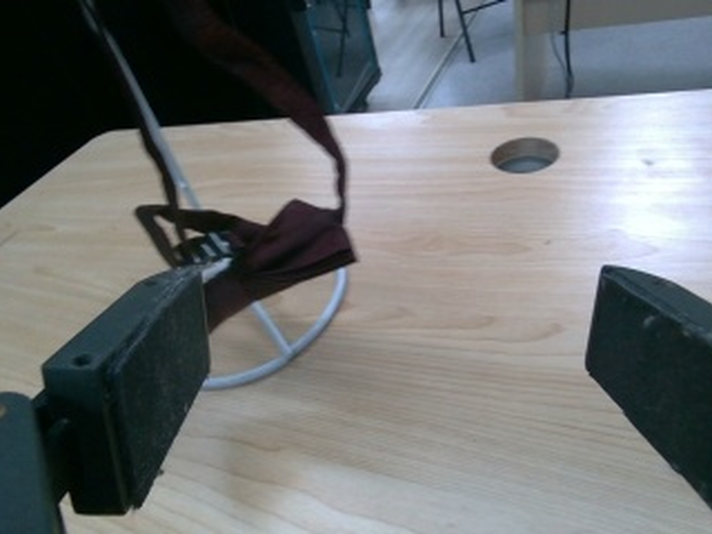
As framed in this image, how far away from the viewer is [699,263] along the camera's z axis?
0.25 m

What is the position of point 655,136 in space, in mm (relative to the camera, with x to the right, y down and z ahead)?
(208, -91, 333)

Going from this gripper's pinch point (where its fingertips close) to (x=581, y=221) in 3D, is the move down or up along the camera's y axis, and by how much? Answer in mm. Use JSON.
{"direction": "up", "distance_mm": 36}

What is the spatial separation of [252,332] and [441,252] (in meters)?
0.13

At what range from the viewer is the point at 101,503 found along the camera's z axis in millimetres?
69

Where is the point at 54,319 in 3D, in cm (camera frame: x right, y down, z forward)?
(-23.3, 4.0, 37.1)

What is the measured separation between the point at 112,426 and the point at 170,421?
0.053 feet

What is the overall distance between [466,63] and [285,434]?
7.162 ft

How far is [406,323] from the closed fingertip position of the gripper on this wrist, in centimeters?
16.0

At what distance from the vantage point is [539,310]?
253 millimetres

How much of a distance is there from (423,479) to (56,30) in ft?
4.06

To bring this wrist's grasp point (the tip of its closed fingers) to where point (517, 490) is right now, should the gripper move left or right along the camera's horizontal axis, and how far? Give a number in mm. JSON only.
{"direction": "right", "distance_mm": 55}

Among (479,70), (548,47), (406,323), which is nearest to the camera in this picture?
(406,323)

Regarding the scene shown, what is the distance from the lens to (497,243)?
29.7 centimetres

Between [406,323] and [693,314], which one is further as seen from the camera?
[406,323]

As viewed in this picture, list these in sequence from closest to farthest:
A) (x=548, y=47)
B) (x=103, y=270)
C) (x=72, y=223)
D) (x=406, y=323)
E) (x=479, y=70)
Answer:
1. (x=406, y=323)
2. (x=103, y=270)
3. (x=72, y=223)
4. (x=548, y=47)
5. (x=479, y=70)

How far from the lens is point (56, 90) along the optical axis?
106.3 centimetres

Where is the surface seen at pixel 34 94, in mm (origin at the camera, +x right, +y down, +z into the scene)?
(-683, -367, 1022)

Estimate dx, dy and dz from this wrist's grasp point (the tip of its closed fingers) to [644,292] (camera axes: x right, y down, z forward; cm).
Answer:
(4.1, -0.4, -2.8)

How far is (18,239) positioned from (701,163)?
0.61 metres

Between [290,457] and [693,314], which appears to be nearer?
[693,314]

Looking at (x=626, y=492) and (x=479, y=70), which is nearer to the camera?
(x=626, y=492)

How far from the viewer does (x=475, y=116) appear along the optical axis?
1.348 feet

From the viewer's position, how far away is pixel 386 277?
11.82 inches

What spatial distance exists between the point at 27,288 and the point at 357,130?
0.33m

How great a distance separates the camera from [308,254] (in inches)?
8.40

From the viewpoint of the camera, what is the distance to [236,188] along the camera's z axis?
1.436ft
